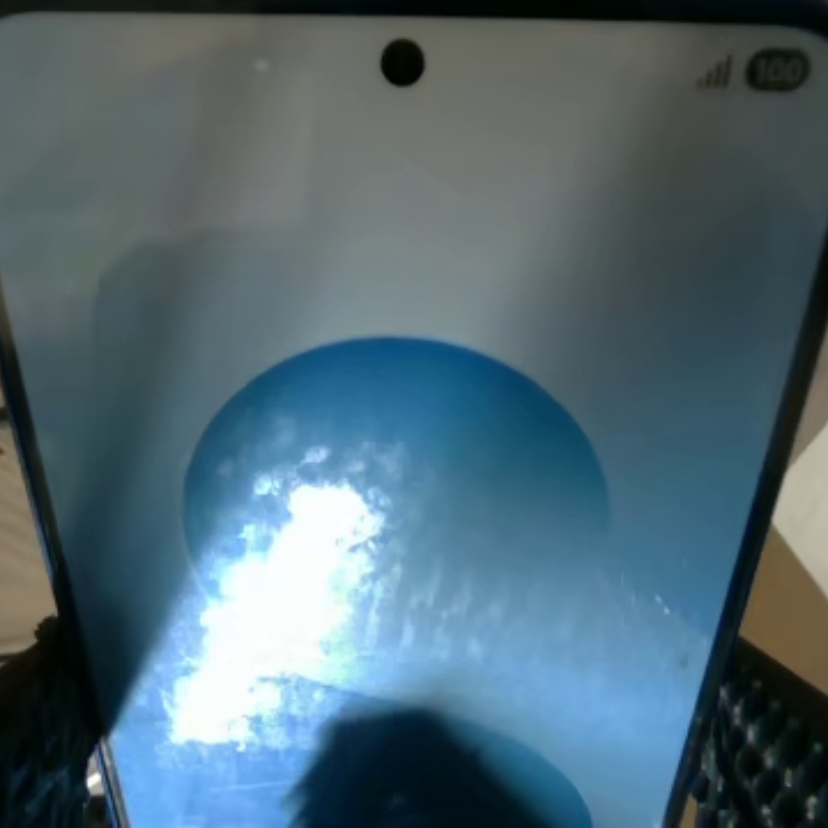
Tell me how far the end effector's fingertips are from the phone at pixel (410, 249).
0.056 m
